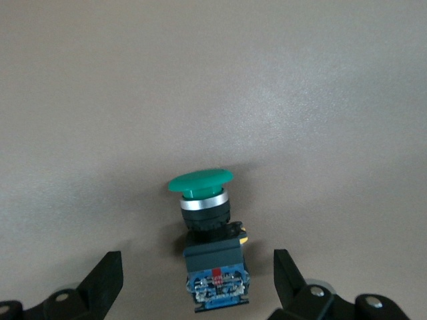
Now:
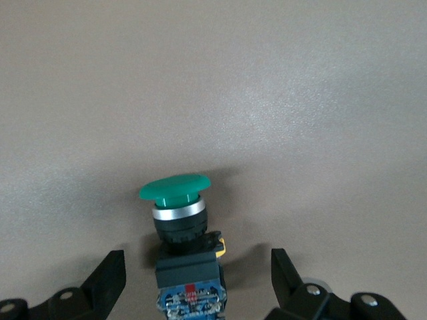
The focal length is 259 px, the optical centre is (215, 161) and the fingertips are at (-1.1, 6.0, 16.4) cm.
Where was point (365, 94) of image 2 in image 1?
[374, 92]
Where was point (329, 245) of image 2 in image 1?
[343, 233]
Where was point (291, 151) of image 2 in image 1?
[306, 146]
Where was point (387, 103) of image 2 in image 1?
[395, 100]
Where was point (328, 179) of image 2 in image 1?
[340, 171]
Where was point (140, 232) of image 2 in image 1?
[165, 223]
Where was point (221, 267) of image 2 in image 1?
[243, 254]
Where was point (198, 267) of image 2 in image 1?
[224, 253]
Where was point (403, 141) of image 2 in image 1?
[411, 135]
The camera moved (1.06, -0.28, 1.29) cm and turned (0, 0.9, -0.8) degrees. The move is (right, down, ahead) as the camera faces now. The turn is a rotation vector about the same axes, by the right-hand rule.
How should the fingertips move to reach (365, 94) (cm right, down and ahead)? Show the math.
Match in image 1: (374, 92)
Lens distortion: small
Corrected for the turn = (374, 92) rotated by (0, -0.9, 0.8) degrees = (369, 95)
Shift in x = 369 - 365 = 4 px, too small to triangulate
Depth ~ 15.7 cm
Right of the camera = (x - centre x) * depth / focal length = (365 - 215) * 15.7 / 259 = 9.1 cm
Down from the camera = (y - centre y) * depth / focal length = (94 - 161) * 15.7 / 259 = -4.1 cm
From the fingertips = (right, down, depth) - fingertips = (9.1, -4.1, 15.7) - (-1.1, 6.0, 16.4) = (10.2, -10.1, -0.7) cm
Is that point where the fingertips would close? no
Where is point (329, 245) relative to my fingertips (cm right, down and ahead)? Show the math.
Match in image 1: (343, 233)
Lens distortion: small
Corrected for the turn = (343, 233) rotated by (0, -0.9, 0.8) degrees = (337, 234)
Shift in y = 234 - 245 = -11 px
Pixels from centre = 234 - 161 = 73 px
Depth = (focal length * move down - pixels from centre * move ahead) / shift = (259 * (-0.28) - 73 * 1.29) / (-11) = (-72.52 - 94.17) / (-11) = -166.69 / (-11) = 15.2 cm
Right of the camera = (x - centre x) * depth / focal length = (329 - 215) * 15.2 / 259 = 6.7 cm
Down from the camera = (y - centre y) * depth / focal length = (245 - 161) * 15.2 / 259 = 4.9 cm
From the fingertips = (right, down, depth) - fingertips = (6.7, 4.9, 15.2) - (-1.1, 6.0, 16.4) = (7.8, -1.1, -1.2) cm
Is that point where the fingertips would close? no
